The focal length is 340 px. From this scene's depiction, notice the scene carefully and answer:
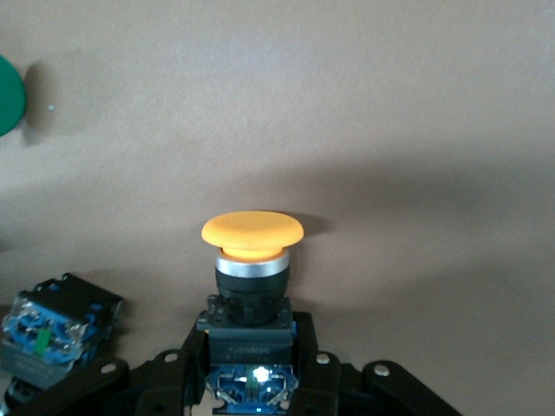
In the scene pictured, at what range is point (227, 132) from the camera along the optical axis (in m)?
0.145

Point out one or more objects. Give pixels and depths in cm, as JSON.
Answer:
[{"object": "yellow button", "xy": [251, 234], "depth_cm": 12.0}]

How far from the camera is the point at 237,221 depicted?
5.22 inches

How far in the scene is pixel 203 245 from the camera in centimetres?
15.5

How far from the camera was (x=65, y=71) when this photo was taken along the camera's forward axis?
15.0cm

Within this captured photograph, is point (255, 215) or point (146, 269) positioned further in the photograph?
point (146, 269)

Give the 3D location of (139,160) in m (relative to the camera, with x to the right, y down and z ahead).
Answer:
(-0.064, -0.022, 0.153)

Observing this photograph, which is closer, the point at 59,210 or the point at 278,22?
the point at 278,22

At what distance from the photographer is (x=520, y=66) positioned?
12.7 cm

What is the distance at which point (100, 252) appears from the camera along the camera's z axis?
163mm

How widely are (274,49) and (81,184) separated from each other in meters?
0.108

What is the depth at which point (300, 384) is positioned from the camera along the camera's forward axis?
104 mm

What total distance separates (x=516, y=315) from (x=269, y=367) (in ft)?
0.356

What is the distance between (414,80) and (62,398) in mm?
161

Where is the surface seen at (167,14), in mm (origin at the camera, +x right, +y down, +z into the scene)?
(-47, -82, 140)

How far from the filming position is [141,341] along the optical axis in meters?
0.169

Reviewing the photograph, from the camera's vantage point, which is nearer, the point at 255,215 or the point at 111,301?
the point at 255,215

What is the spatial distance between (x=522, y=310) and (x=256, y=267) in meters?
0.117
